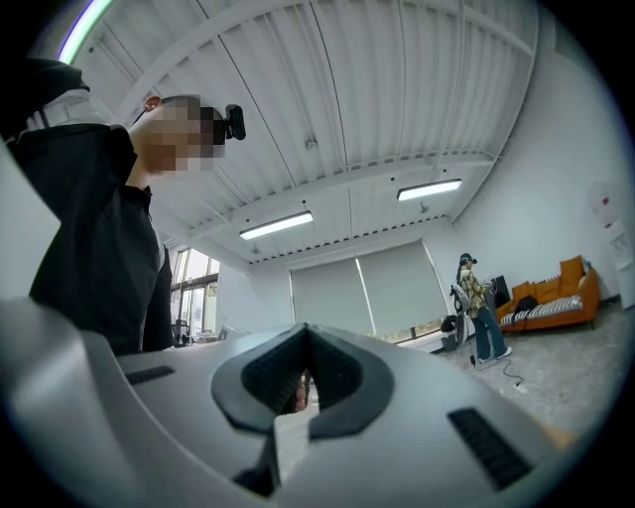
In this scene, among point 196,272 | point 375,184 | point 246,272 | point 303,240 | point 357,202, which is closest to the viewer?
point 375,184

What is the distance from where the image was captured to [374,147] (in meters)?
1.515

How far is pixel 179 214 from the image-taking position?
6.274 ft

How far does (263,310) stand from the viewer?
11.599 ft

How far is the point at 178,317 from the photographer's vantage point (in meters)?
4.263

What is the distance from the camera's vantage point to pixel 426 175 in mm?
1889

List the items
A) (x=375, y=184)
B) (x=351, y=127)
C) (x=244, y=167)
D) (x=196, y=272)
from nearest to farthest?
1. (x=351, y=127)
2. (x=244, y=167)
3. (x=375, y=184)
4. (x=196, y=272)

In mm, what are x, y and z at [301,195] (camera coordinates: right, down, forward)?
(-145, -733, 1884)

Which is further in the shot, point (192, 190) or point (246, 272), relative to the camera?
point (246, 272)

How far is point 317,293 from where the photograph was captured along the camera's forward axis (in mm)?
3502

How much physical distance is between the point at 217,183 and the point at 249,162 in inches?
20.93

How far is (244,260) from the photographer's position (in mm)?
3726

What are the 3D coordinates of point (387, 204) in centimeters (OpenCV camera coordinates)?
(138.3, -87.0, 252.6)

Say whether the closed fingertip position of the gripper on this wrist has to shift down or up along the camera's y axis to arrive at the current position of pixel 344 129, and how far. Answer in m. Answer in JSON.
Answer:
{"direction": "up", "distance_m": 1.349}

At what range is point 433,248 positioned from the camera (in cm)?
305.3

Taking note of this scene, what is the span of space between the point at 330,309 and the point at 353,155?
2.993m

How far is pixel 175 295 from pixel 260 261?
445.3 cm

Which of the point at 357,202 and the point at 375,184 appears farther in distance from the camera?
the point at 357,202

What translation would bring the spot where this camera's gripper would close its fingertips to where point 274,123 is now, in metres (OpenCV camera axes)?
(-0.362, -1.306, 1.067)

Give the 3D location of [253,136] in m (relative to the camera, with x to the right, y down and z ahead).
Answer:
(-0.595, -1.175, 1.242)

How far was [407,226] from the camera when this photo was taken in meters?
3.253

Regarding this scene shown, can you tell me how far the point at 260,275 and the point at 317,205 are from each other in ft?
8.363

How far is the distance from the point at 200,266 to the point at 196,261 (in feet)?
1.228

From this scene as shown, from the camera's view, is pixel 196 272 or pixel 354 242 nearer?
pixel 354 242

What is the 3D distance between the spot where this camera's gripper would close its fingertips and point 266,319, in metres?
3.853

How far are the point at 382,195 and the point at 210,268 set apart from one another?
5.557m

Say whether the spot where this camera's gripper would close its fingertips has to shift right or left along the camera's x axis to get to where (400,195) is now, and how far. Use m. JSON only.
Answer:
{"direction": "right", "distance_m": 1.208}
